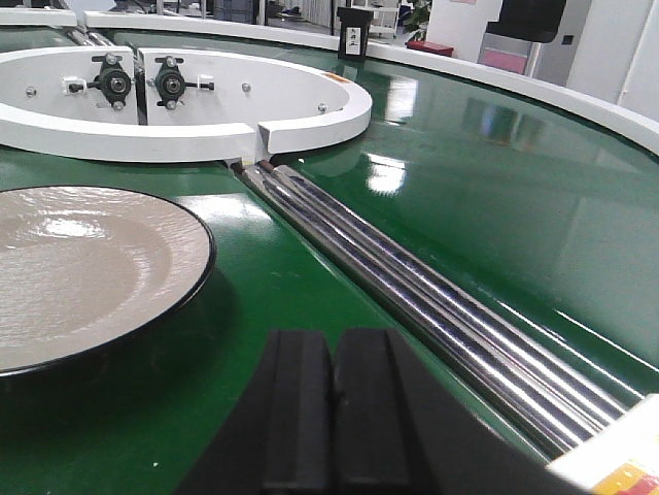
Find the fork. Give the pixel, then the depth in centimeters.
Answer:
I can't answer that: there isn't a fork in the photo.
